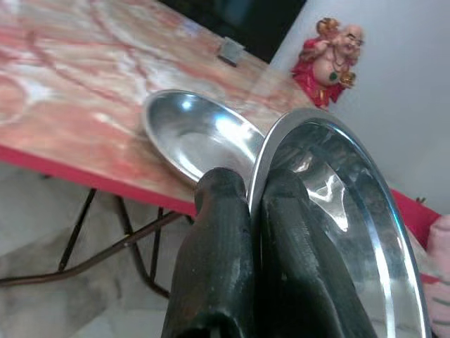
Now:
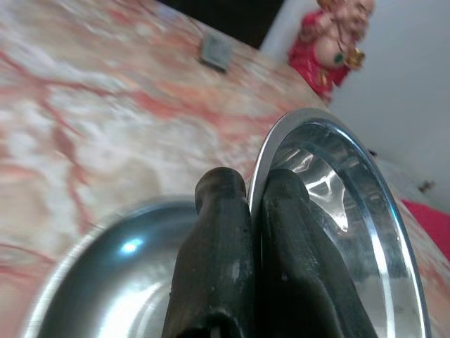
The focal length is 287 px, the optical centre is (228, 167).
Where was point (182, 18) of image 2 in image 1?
[207, 32]
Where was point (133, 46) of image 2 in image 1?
[175, 41]
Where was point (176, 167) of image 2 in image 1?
hidden
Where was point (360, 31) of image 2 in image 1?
[351, 55]
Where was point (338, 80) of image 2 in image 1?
[334, 97]
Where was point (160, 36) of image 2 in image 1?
[192, 39]
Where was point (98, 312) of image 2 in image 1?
[167, 121]
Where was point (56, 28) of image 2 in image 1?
[130, 23]
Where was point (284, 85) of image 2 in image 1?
[281, 85]
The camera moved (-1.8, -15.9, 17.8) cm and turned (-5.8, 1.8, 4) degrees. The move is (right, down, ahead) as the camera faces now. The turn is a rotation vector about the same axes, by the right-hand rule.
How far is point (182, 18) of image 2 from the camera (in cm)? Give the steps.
In image 1: (207, 32)
Lens distortion: small
Corrected for the turn = (207, 32) rotated by (5.8, -1.8, -4) degrees = (186, -4)
Shift in y = -4 - 18 = -22 px
Pixels from centre = -4 - 167 = -171 px
Depth = (focal length × move down - pixels from centre × move ahead) / shift = (287 × (-15.9) - (-171) × 17.8) / (-22) = (-4563.3 - (-3043.8)) / (-22) = -1519.5 / (-22) = 69.1 cm
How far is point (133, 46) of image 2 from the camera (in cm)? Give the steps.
In image 1: (175, 41)
Lens distortion: small
Corrected for the turn = (175, 41) rotated by (5.8, -1.8, -4) degrees = (152, 8)
Shift in y = 8 - 46 = -38 px
Pixels from centre = 8 - 167 = -159 px
Depth = (focal length × move down - pixels from centre × move ahead) / shift = (287 × (-15.9) - (-159) × 17.8) / (-38) = (-4563.3 - (-2830.2)) / (-38) = -1733.1 / (-38) = 45.6 cm
